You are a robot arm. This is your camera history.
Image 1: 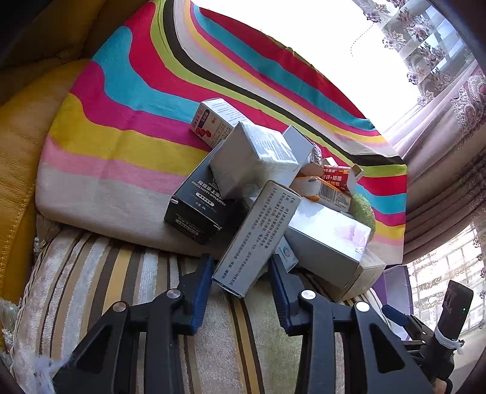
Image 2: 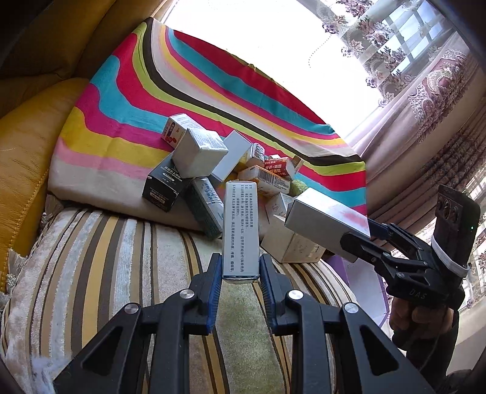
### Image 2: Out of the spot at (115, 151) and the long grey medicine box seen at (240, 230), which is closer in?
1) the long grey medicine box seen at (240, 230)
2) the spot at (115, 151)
1)

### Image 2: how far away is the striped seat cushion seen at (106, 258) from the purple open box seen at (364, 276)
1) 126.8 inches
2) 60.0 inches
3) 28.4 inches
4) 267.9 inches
3)

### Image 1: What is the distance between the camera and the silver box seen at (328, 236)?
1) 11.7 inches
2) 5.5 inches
2)

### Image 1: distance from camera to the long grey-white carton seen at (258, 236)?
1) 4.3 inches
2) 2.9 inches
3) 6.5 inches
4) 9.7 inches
1)

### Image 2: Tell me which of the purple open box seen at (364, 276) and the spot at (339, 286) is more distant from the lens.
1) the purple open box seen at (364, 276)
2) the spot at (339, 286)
1)

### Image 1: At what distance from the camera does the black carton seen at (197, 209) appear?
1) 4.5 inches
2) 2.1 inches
1)

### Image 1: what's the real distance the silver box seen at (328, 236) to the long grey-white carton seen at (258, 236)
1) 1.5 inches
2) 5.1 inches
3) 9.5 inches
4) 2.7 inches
4)

